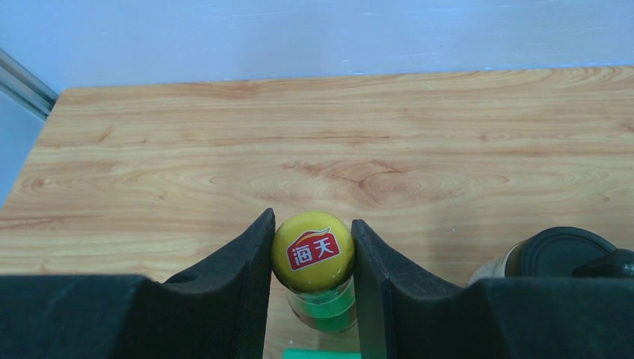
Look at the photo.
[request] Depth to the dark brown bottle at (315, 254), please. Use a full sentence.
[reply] The photo places the dark brown bottle at (315, 254) at a depth of 11.9 centimetres.
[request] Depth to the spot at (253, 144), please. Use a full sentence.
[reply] The photo places the spot at (253, 144) at a depth of 37.8 centimetres.
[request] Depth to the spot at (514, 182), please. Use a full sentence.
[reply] The photo places the spot at (514, 182) at a depth of 32.4 centimetres.
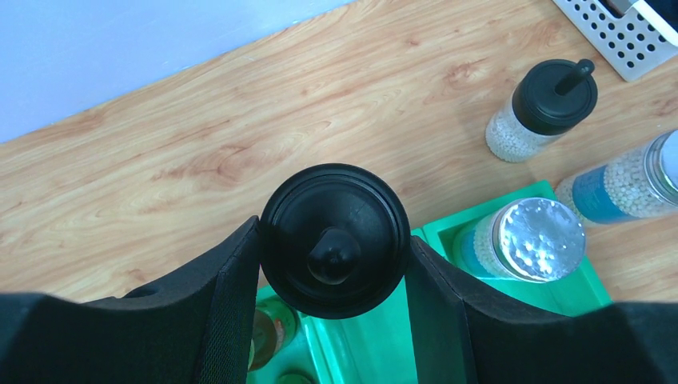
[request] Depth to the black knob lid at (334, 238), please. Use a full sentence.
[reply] The photo places the black knob lid at (334, 238) at a depth of 11.6 centimetres.
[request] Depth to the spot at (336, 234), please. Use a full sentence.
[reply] The photo places the spot at (336, 234) at a depth of 11.8 centimetres.
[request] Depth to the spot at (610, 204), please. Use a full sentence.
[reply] The photo places the spot at (610, 204) at a depth of 29.0 centimetres.
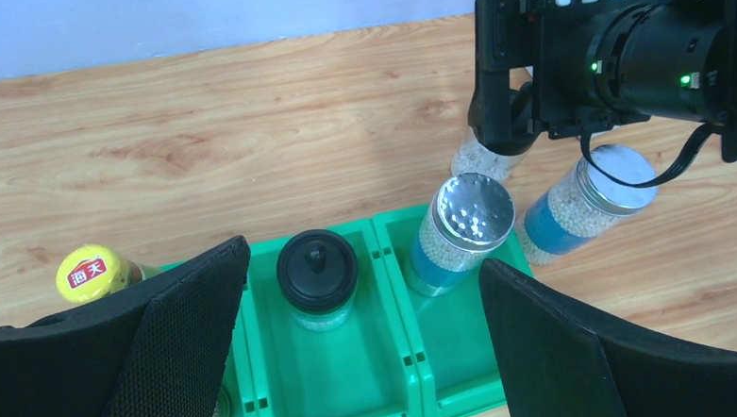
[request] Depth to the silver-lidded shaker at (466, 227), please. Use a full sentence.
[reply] The photo places the silver-lidded shaker at (466, 227) at a depth of 27.9 centimetres.
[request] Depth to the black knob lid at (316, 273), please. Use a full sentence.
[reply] The photo places the black knob lid at (316, 273) at a depth of 29.5 centimetres.
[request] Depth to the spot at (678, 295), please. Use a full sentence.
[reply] The photo places the spot at (678, 295) at a depth of 43.2 centimetres.
